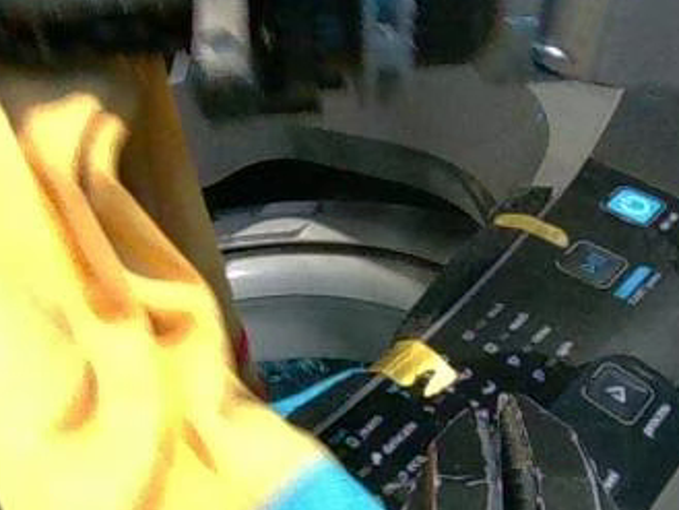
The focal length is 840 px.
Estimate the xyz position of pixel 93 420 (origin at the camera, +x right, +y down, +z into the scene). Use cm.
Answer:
(-5.2, 3.5, 17.6)

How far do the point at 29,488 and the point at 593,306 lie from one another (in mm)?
172

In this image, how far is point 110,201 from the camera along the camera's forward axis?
0.19 m

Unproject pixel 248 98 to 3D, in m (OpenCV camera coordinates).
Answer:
(-0.020, -0.034, 0.189)

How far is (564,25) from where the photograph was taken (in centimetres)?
19.4

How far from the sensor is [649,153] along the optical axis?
0.33 meters

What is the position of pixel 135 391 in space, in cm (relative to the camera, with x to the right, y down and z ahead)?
(-4.3, 2.9, 17.9)

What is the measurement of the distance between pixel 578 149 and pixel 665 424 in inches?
6.39

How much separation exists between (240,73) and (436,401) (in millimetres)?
102

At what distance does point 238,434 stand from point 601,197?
0.601 ft

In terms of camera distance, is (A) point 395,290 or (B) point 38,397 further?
(A) point 395,290

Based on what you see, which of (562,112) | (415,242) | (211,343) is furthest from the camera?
(415,242)

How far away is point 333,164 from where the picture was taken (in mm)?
509

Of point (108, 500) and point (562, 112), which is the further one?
point (562, 112)

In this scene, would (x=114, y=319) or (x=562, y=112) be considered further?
(x=562, y=112)

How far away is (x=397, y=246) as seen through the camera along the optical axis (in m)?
0.51

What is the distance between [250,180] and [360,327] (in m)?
0.12

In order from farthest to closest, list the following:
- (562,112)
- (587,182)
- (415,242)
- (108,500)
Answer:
(415,242)
(562,112)
(587,182)
(108,500)

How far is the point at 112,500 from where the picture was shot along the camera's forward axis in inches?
6.51

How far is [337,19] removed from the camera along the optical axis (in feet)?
0.62

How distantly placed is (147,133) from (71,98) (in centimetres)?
2.0

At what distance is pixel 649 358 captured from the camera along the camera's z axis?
0.24 m

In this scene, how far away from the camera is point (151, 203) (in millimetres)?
215
